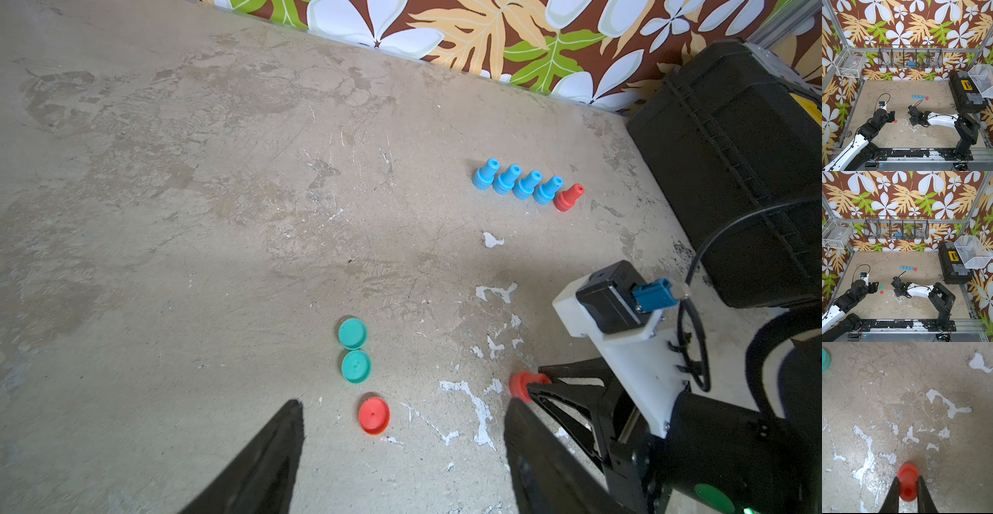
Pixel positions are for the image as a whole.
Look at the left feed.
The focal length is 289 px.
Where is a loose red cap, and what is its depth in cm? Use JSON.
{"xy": [373, 414], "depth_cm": 24.5}
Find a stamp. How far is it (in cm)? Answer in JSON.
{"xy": [522, 386], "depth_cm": 28.0}
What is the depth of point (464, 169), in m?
0.414
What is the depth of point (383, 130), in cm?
39.5
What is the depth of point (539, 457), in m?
0.073
